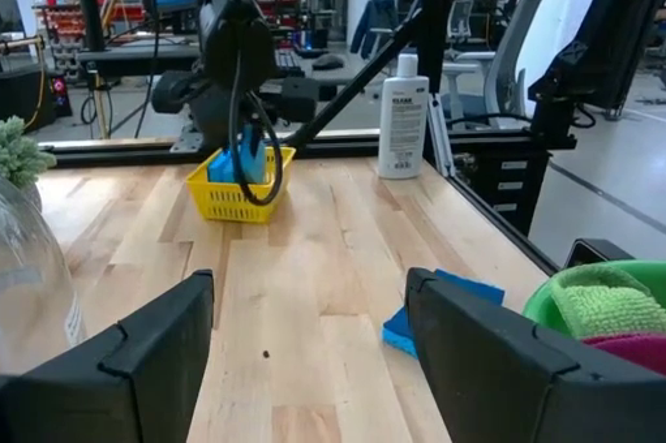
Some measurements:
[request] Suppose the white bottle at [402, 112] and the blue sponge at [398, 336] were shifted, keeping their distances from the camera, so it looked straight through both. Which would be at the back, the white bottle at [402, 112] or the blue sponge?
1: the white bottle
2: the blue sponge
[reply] 1
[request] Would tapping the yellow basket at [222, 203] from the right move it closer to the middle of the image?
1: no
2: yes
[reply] 1
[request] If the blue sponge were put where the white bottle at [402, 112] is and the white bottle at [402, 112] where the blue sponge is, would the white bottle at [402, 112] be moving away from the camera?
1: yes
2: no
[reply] 2
